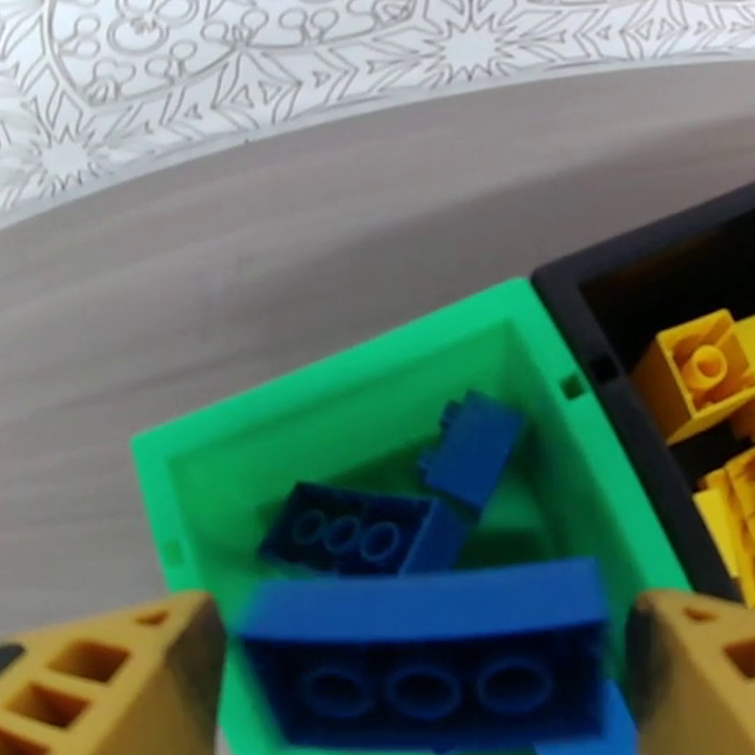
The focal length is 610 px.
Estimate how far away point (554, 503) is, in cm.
19.2
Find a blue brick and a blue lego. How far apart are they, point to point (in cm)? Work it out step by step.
Blue brick: pixel (464, 468), depth ≈ 17.3 cm
Blue lego: pixel (484, 659), depth ≈ 9.6 cm
Offset across the image ≈ 1.9 cm
Depth offset = 17.3 - 9.6 = 7.7 cm
Distance = sqrt(offset across the image^2 + depth offset^2) = sqrt(1.9^2 + 7.7^2) = 7.9 cm
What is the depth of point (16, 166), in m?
0.29
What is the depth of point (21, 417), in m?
0.24
